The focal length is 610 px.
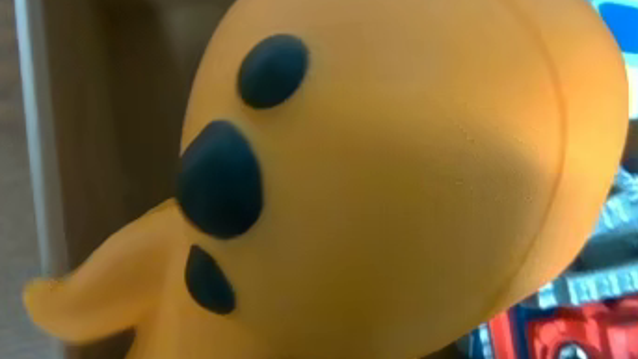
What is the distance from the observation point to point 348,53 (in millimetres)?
72

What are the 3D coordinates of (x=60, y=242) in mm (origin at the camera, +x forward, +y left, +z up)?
(117, 51, -12)

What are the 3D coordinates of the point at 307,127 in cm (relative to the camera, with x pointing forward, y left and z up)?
(7.3, 0.1, 0.6)

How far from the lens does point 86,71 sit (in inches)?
6.46

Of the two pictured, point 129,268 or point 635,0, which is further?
point 635,0

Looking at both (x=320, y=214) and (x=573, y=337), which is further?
(x=573, y=337)

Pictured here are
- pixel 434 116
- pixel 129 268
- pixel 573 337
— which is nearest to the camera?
pixel 434 116

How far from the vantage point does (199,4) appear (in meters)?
0.22

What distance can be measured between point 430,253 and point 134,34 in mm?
177

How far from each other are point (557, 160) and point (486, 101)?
1.2 cm

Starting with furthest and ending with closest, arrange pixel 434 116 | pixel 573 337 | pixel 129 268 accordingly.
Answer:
pixel 573 337
pixel 129 268
pixel 434 116

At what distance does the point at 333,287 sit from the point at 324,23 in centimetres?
3.3

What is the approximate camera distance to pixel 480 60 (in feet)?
0.23

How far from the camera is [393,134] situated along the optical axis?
7.1 centimetres

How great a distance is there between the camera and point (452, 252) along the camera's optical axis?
73 mm

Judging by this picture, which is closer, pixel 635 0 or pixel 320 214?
pixel 320 214

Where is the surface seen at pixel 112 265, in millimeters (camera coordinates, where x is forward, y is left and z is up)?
(108, 37, -15)

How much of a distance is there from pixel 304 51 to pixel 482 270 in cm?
3.5

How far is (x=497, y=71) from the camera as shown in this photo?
0.233 feet

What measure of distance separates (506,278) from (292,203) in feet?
0.09

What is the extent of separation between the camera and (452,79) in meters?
0.07

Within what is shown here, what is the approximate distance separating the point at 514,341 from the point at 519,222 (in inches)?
5.17

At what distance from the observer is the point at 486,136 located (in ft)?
0.23
